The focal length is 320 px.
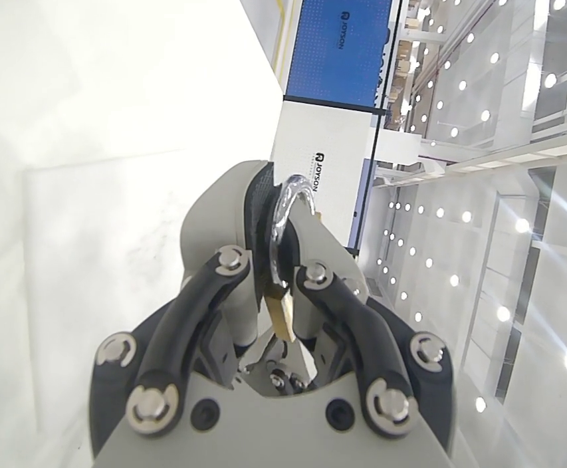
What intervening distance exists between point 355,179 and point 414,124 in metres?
3.99

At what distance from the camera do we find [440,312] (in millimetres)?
5967

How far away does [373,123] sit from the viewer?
3.06m

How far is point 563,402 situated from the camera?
12.793 feet

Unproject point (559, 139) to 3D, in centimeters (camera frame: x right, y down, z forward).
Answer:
(343.6, -114.6, 371.7)

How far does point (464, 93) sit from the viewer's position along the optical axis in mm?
5372

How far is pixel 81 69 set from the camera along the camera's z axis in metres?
0.18

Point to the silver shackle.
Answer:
(292,199)

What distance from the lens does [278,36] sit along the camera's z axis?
9.466 feet

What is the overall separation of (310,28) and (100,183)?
347.5 centimetres

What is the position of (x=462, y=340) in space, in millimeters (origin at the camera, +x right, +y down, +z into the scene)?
(2984, 1760, 5447)

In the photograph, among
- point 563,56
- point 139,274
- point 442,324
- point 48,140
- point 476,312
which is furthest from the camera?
point 442,324

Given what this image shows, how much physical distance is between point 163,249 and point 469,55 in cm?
672.2

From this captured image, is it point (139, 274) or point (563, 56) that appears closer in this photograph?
point (139, 274)

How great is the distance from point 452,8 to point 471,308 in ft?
17.18

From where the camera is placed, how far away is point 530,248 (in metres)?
4.49

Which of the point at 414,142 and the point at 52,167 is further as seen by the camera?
the point at 414,142

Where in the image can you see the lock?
(280, 312)

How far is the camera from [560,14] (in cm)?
382.5
